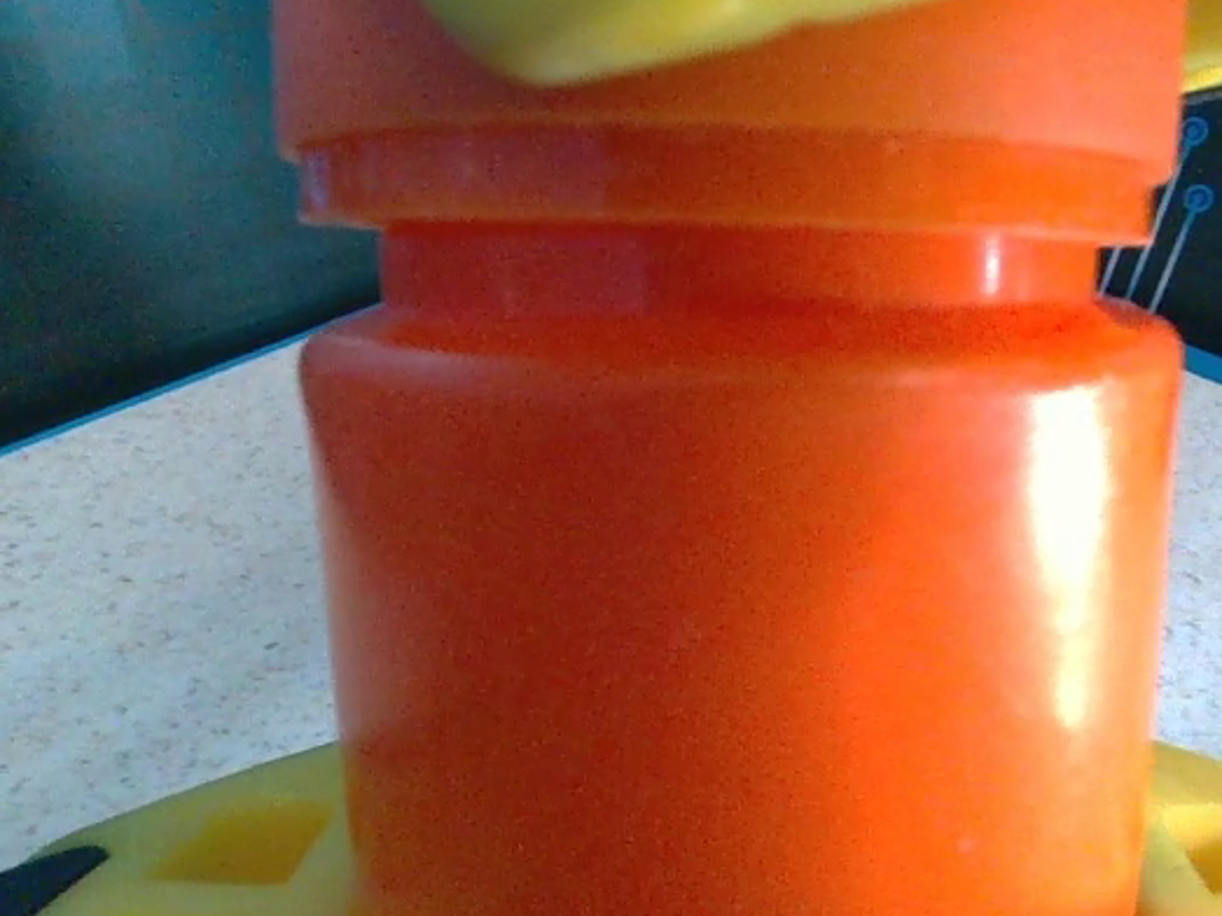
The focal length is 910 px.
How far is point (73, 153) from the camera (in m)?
0.406
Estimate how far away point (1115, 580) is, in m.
0.051
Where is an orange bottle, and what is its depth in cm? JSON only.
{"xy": [741, 433], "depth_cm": 4.4}
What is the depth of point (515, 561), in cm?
4.6
